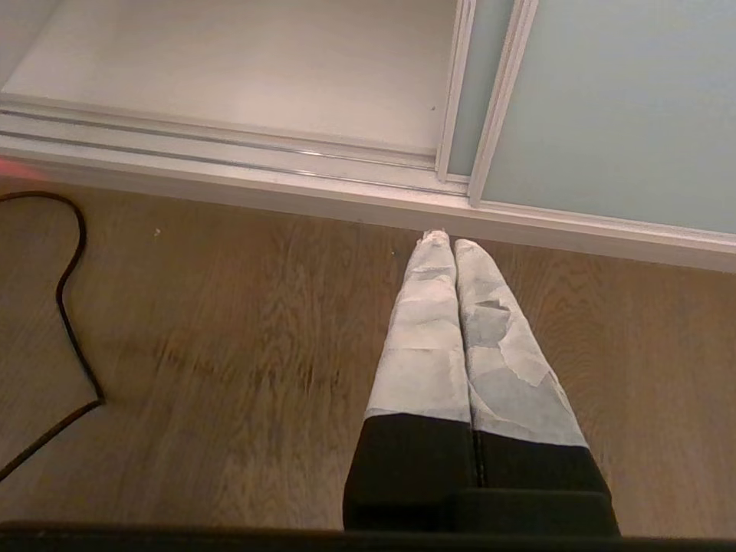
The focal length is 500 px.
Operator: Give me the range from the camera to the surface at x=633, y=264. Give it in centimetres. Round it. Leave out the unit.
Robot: 75
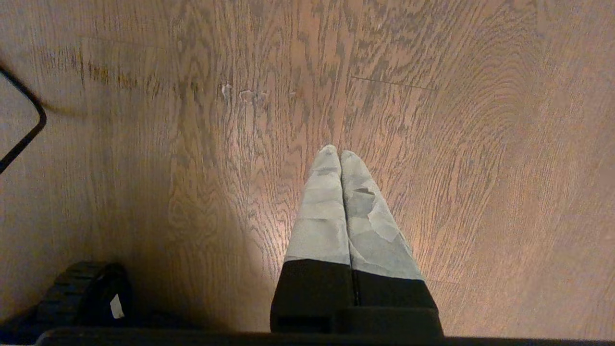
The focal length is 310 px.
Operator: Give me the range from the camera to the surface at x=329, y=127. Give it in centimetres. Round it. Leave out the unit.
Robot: 45
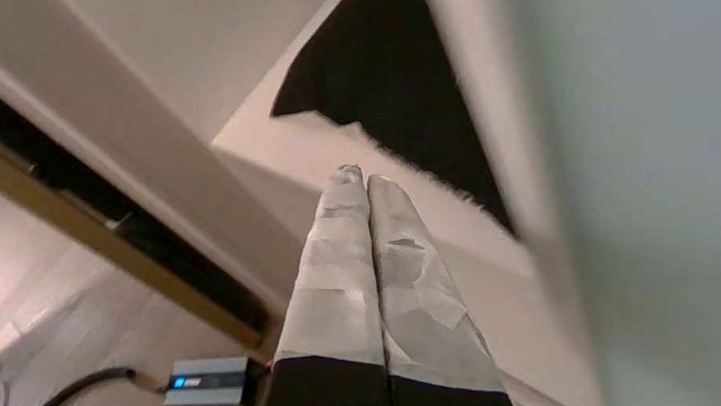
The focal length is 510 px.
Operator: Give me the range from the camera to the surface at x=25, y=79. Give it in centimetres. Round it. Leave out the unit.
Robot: 55
